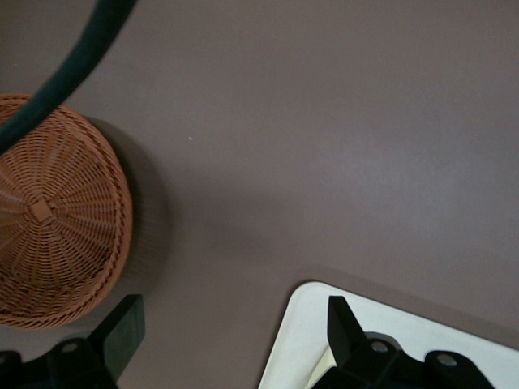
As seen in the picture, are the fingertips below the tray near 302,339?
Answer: No.
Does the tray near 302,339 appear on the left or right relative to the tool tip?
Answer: Right, as far as I can tell.
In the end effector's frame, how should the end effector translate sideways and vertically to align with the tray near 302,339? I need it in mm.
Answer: Go 66mm right and 172mm down.
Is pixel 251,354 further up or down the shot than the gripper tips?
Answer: In the shot, pixel 251,354 appears further down.
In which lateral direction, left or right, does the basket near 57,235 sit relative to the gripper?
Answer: The basket near 57,235? left.
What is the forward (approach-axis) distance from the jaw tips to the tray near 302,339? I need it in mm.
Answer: Approx. 222mm.
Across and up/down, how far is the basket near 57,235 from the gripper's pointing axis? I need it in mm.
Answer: Shift 261mm left and 40mm down.
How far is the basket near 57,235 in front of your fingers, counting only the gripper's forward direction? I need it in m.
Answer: Roughly 0.256m ahead of the tips.
